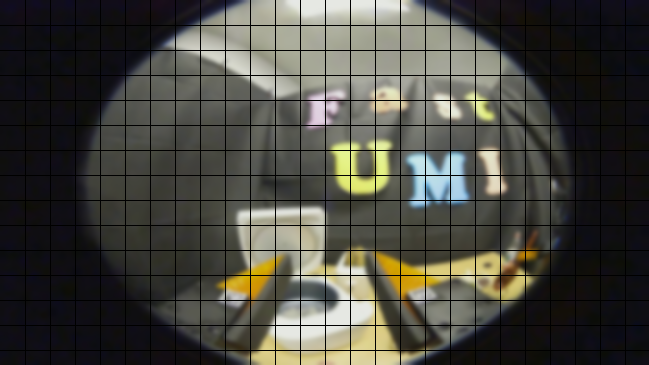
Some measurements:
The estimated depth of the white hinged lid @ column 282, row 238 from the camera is 44.0 cm.
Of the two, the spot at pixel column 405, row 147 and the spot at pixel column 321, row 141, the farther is the spot at pixel column 321, row 141.
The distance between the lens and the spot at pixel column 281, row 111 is 123.5 cm.
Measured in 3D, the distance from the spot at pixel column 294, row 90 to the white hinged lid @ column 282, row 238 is 323.4 cm.
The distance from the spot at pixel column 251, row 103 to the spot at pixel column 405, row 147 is 118.7 cm.
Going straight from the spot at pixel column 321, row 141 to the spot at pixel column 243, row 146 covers 54.7 cm.
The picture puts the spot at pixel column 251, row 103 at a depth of 105.8 cm.
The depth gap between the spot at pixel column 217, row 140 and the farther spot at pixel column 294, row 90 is 188.5 cm.
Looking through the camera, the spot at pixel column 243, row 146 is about 99.8 cm away.
